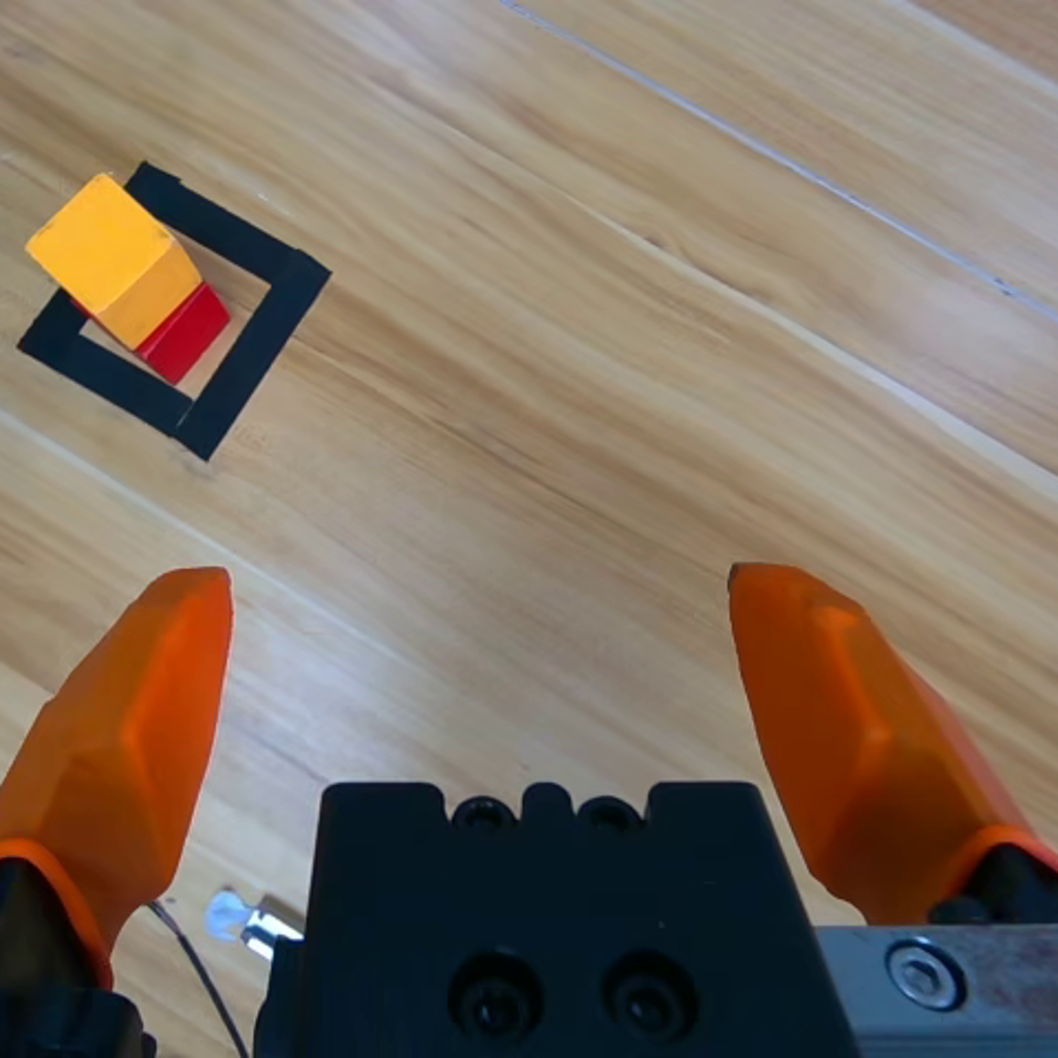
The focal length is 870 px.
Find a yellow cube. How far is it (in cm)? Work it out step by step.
Position in the image: (102, 247)
Opposite edges: (76, 301), (156, 221)
Apparent span = √((156 - 76)² + (301 - 221)²) = 113 px
True span ≈ 4.0 cm
Distance from the camera = focal length · true span / apparent span = 870 · 4.0 / 113 = 30.8 cm
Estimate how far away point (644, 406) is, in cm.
38.3
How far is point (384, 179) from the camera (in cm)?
39.2
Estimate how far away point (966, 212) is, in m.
0.393
